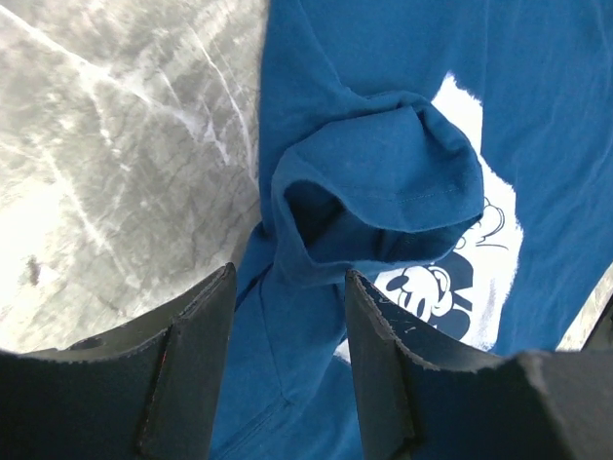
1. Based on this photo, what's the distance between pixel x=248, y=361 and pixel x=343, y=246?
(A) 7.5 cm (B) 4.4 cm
(A) 7.5 cm
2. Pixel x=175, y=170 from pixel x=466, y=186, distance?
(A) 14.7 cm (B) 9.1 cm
(A) 14.7 cm
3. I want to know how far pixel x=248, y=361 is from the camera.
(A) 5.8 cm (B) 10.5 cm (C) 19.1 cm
(C) 19.1 cm
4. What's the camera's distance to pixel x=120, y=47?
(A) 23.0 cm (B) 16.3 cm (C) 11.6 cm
(B) 16.3 cm
